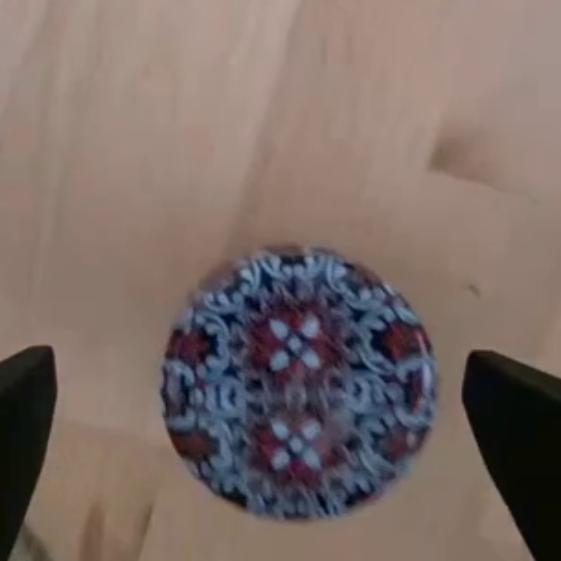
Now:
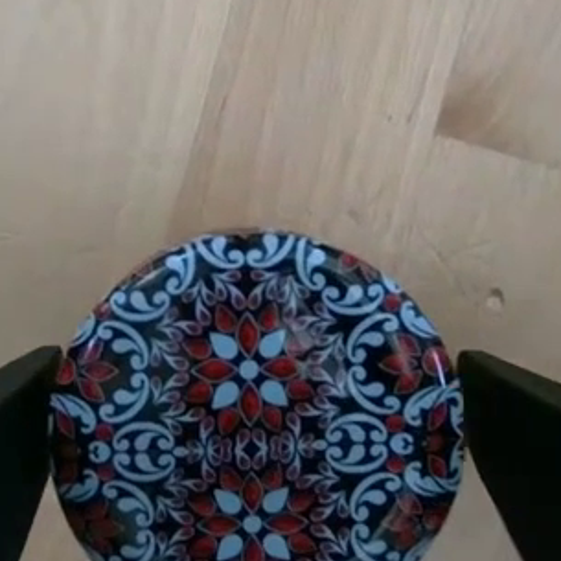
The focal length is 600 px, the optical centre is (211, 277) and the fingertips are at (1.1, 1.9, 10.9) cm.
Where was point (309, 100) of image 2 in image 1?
[333, 144]
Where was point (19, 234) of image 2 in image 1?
[117, 239]
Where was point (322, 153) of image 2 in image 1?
[342, 182]
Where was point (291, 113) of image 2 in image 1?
[320, 153]
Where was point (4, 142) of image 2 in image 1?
[108, 173]
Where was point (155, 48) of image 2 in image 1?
[220, 105]
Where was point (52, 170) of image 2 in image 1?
[142, 192]
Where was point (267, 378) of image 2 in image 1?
[307, 350]
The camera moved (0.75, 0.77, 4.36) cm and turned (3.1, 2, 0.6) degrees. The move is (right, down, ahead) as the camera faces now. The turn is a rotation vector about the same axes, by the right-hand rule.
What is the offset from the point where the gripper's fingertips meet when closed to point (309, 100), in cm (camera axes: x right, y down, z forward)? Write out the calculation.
Match in image 1: (333, 144)
Lens distortion: small
With the camera's turn undone = (333, 144) rotated by (-3.1, -2, -0.6) degrees = (309, 177)
Shift in y = 177 - 100 = 77 px
Pixels from centre = 177 - 277 = -100 px
Depth = (focal length · move down - pixels from centre · move ahead) / shift = (600 · 0.77 - (-100) · 4.36) / 77 = (462 - (-436)) / 77 = 898 / 77 = 11.7 cm
Right of the camera = (x - centre x) · depth / focal length = (309 - 211) · 11.7 / 600 = 1.9 cm
Down from the camera = (y - centre y) · depth / focal length = (100 - 277) · 11.7 / 600 = -3.5 cm
From the fingertips = (right, down, depth) - fingertips = (1.9, -3.5, 11.7) - (1.1, 1.9, 10.9) = (0.8, -5.4, 0.8) cm
Would the fingertips close on that exact spot? no
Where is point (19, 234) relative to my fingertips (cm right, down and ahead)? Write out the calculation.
Match in image 1: (117, 239)
Lens distortion: small
With the camera's turn undone = (117, 239) rotated by (-3.1, -2, -0.6) degrees = (95, 272)
Shift in x = 95 - 19 = 76 px
Pixels from centre = 95 - 211 = -116 px
Depth = (focal length · move right - pixels from centre · move ahead) / shift = (600 · 0.75 - (-116) · 4.36) / 76 = (450 - (-505.76)) / 76 = 955.76 / 76 = 12.6 cm
Right of the camera = (x - centre x) · depth / focal length = (19 - 211) · 12.6 / 600 = -4.0 cm
Down from the camera = (y - centre y) · depth / focal length = (234 - 277) · 12.6 / 600 = -0.9 cm
From the fingertips = (right, down, depth) - fingertips = (-4.0, -0.9, 12.6) - (1.1, 1.9, 10.9) = (-5.1, -2.8, 1.7) cm
Would the fingertips close on that exact spot? no
